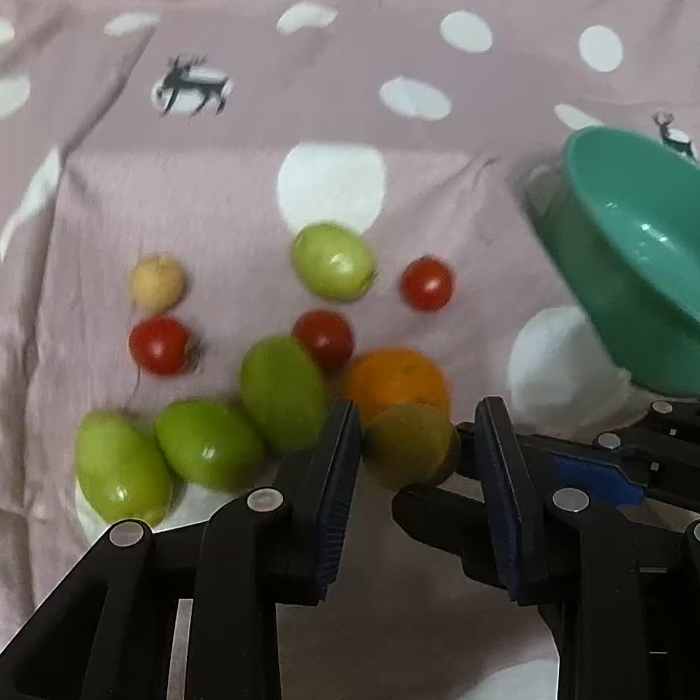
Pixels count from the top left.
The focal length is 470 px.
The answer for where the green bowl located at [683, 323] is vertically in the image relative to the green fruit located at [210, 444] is up.
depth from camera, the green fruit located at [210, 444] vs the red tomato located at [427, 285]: closer
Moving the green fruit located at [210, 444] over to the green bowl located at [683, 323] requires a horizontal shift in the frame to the right.
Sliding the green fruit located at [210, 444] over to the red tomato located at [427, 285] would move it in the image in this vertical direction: up.
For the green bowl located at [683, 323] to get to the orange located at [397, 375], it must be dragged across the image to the left.
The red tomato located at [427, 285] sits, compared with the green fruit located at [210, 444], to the right in the photo.
